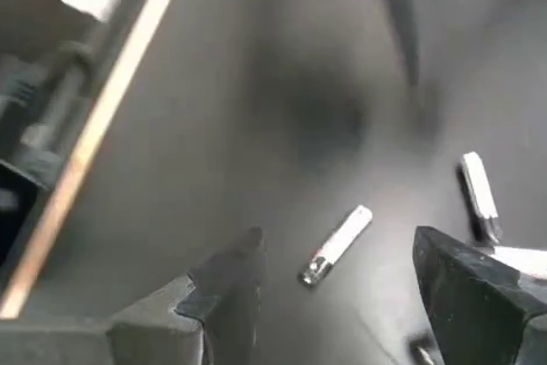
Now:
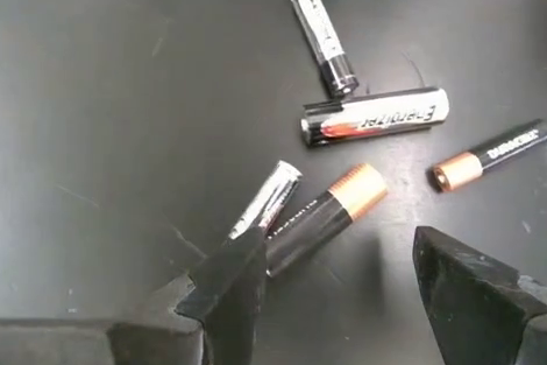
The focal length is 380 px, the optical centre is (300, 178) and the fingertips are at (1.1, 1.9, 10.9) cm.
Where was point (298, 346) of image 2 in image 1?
out of view
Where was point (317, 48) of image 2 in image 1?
[477, 205]
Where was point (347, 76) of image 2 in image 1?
[498, 230]
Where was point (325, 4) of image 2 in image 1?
[488, 178]
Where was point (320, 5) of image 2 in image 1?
[485, 177]
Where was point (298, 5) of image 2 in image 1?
[467, 170]
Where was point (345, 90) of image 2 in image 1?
[495, 240]
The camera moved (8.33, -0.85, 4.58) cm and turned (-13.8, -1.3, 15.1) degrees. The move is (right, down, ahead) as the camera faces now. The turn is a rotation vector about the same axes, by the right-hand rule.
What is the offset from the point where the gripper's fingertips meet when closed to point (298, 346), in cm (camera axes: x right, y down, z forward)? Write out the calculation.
Match in image 1: out of view, so can't triangulate
Depth by eye ≈ 13.0 cm
Right of the camera = (x − centre x) × depth ÷ focal length = (298 − 300) × 13.0 ÷ 380 = -0.1 cm
Down from the camera = (y − centre y) × depth ÷ focal length = (346 − 178) × 13.0 ÷ 380 = 5.7 cm
From the fingertips = (right, down, depth) − fingertips = (-0.1, 5.7, 13.0) − (1.1, 1.9, 10.9) = (-1.2, 3.8, 2.1) cm
Would the fingertips close on that exact spot? no
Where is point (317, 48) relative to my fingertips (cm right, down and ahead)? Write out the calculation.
Match in image 1: (477, 205)
Lens distortion: small
Corrected for the turn = (477, 205) rotated by (13.8, 1.3, -15.1) degrees = (481, 63)
Shift in x = 481 − 317 = 164 px
Pixels from centre = 481 − 300 = 181 px
Depth = (focal length × move right − pixels from centre × move ahead) ÷ shift = (380 × 8.33 − 181 × 4.58) ÷ 164 = (3165.4 − 828.98) ÷ 164 = 2336.42 ÷ 164 = 14.2 cm
Right of the camera = (x − centre x) × depth ÷ focal length = (317 − 300) × 14.2 ÷ 380 = 0.6 cm
Down from the camera = (y − centre y) × depth ÷ focal length = (48 − 178) × 14.2 ÷ 380 = -4.9 cm
From the fingertips = (right, down, depth) − fingertips = (0.6, -4.9, 14.2) − (1.1, 1.9, 10.9) = (-0.5, -6.8, 3.3) cm
Would the fingertips close on that exact spot? no
